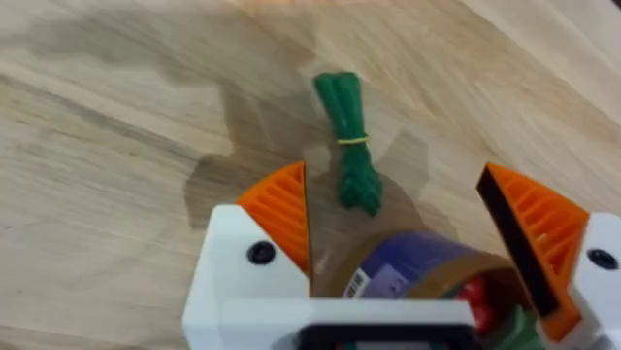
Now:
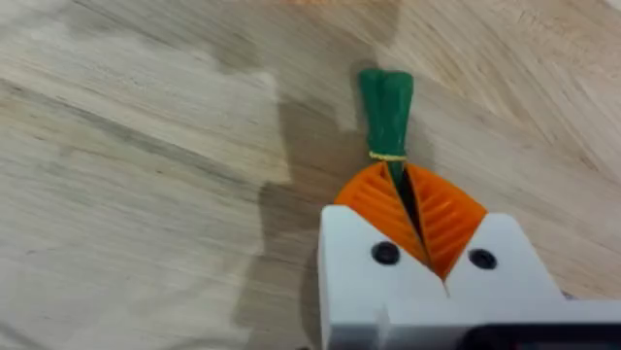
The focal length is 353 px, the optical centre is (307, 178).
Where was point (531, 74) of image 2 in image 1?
[439, 78]
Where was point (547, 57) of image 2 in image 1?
[451, 65]
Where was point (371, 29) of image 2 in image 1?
[311, 38]
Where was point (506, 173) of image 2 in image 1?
[427, 158]
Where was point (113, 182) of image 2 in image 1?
[89, 162]
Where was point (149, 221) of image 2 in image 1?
[122, 198]
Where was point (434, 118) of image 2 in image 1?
[366, 111]
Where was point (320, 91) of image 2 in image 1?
[272, 87]
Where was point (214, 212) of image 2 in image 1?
[182, 190]
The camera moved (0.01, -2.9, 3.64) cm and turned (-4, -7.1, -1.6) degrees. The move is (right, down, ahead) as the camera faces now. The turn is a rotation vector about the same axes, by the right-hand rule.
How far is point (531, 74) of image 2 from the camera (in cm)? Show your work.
Same point in image 1: (439, 78)
Lens distortion: small
Corrected for the turn = (439, 78) rotated by (4, 7.1, 1.6) degrees = (499, 49)
Parallax in x = 499 - 531 = -32 px
Pixels from centre = 499 - 307 = 192 px
Depth = (focal length × move right - pixels from centre × move ahead) / parallax = (353 × 0.01 - 192 × 3.64) / (-32) = (3.53 - 698.88) / (-32) = -695.35 / (-32) = 21.7 cm
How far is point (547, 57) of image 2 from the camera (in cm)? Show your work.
Same point in image 1: (451, 65)
Lens distortion: small
Corrected for the turn = (451, 65) rotated by (4, 7.1, 1.6) degrees = (514, 34)
Parallax in x = 514 - 547 = -33 px
Pixels from centre = 514 - 307 = 207 px
Depth = (focal length × move right - pixels from centre × move ahead) / parallax = (353 × 0.01 - 207 × 3.64) / (-33) = (3.53 - 753.48) / (-33) = -749.95 / (-33) = 22.7 cm
